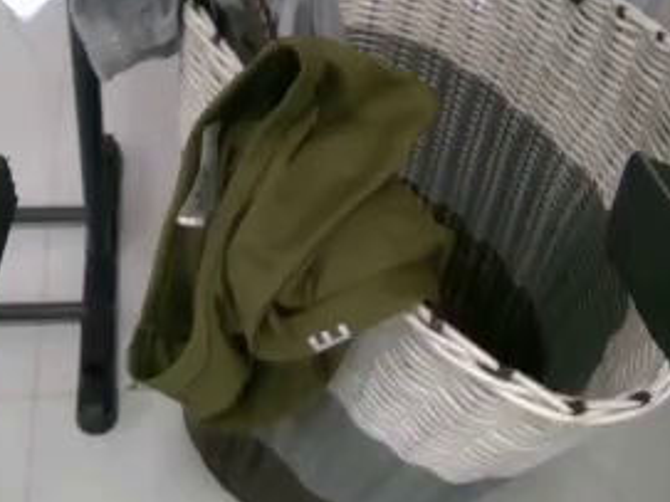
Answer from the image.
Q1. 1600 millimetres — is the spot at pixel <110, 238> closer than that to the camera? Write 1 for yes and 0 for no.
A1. 1

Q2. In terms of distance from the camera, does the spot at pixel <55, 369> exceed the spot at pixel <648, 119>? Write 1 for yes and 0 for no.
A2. 1

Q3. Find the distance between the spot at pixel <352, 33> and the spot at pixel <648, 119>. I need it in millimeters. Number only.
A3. 311

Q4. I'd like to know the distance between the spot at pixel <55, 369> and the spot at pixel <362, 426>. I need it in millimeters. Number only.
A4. 445

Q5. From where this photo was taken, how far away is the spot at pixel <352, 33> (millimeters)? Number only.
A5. 787

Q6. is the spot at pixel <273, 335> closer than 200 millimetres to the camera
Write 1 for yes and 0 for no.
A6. 0

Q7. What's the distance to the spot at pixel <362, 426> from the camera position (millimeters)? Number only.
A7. 504

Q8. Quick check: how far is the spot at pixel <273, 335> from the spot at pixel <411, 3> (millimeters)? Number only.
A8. 492

